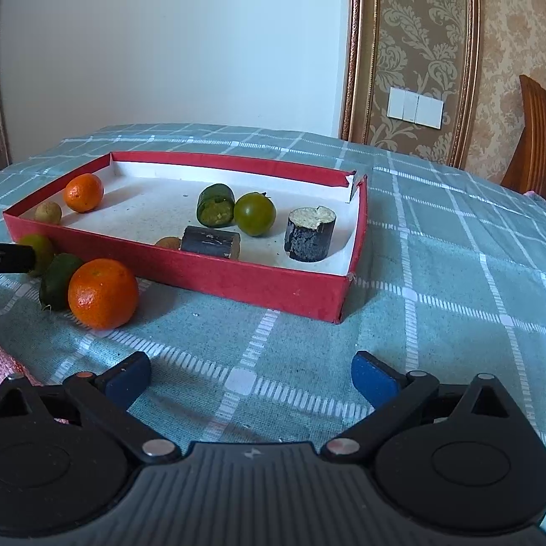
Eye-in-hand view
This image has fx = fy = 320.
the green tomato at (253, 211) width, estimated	1.3 inches
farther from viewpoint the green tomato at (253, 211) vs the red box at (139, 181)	The red box
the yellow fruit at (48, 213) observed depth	9.9 inches
